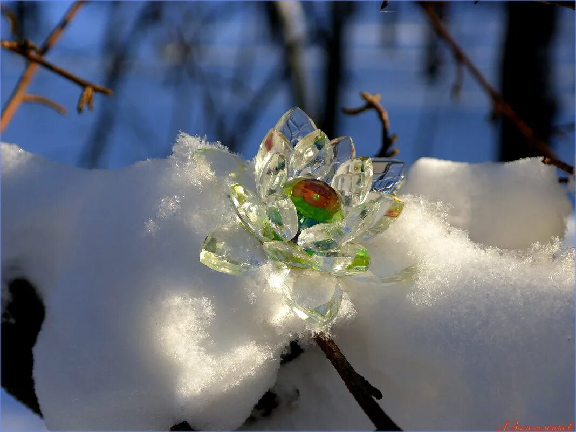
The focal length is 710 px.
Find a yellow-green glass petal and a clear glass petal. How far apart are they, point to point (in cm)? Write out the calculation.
Yellow-green glass petal: pixel (231, 251), depth ≈ 25.0 cm
Clear glass petal: pixel (389, 278), depth ≈ 25.5 cm
Difference across the image ≈ 5.7 cm
Depth difference = 25.5 - 25.0 = 0.5 cm
Distance = √(difference across the image² + depth difference²) = √(5.7² + 0.5²) = 5.7 cm
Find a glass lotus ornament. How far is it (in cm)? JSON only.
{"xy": [310, 216], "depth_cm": 25.7}
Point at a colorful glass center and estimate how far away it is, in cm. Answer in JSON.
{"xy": [314, 201], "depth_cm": 25.6}
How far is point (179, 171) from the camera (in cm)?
27.7
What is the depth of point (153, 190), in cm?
27.1
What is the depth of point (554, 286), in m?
0.254
